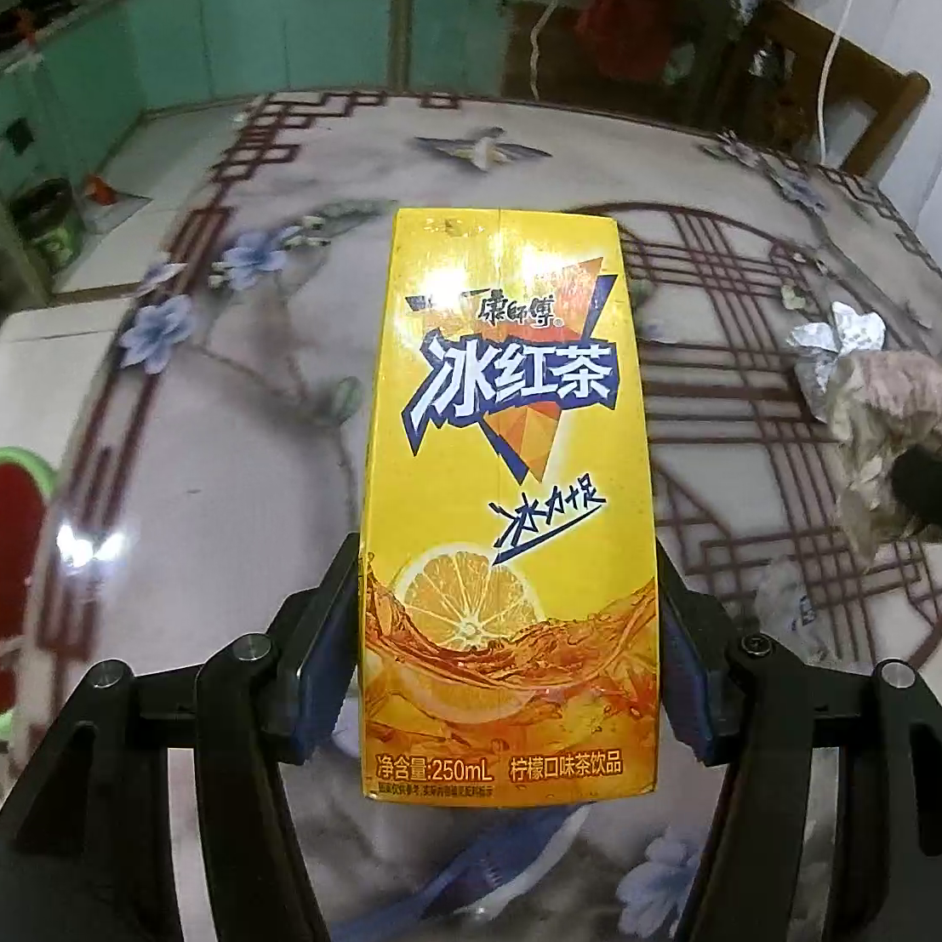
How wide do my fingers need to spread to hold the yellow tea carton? 5.6 centimetres
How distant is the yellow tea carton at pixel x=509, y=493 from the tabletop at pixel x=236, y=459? 20.8 centimetres
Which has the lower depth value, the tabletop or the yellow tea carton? the yellow tea carton
